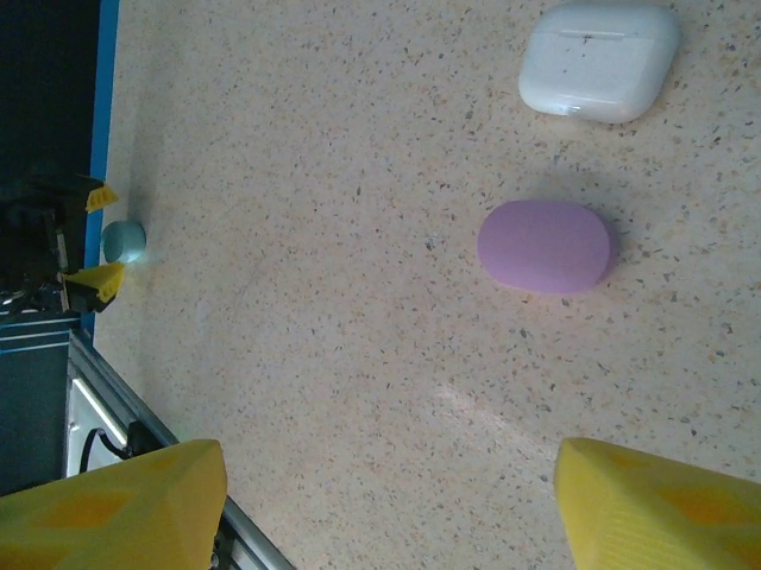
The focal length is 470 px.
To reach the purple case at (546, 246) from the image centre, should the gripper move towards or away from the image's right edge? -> towards
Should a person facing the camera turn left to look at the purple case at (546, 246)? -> yes
